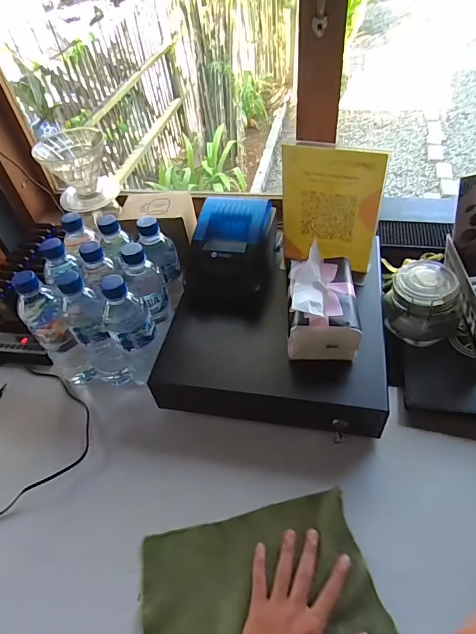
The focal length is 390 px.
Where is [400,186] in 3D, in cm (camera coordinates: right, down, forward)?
(108.4, -87.3, 262.9)

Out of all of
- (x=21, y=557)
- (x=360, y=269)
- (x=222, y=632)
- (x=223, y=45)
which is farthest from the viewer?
(x=223, y=45)

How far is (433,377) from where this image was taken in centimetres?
61.4

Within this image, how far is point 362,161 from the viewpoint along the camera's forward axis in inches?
20.67

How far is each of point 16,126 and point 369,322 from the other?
2.714 ft

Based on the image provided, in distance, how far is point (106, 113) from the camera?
2263mm

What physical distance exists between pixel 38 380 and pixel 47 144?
0.401m

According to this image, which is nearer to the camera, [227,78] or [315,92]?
[315,92]

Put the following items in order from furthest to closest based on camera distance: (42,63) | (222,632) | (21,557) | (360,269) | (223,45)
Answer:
(223,45)
(42,63)
(360,269)
(21,557)
(222,632)

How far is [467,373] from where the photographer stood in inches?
23.42

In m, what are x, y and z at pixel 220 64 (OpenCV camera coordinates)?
(-0.111, -1.606, 2.507)

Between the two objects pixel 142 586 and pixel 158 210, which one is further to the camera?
pixel 158 210

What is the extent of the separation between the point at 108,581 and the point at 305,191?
586 millimetres

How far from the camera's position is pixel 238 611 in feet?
1.465

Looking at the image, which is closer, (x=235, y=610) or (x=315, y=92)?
(x=235, y=610)

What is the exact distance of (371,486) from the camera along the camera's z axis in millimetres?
565

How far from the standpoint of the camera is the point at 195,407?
23.78 inches

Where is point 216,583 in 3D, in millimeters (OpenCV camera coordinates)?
(-25, 314, 464)

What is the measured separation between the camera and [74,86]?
1974 mm

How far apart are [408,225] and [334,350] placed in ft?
1.370

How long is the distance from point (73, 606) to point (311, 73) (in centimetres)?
82.5

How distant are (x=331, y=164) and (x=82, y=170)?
15.50 inches

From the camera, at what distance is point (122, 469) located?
0.568 m
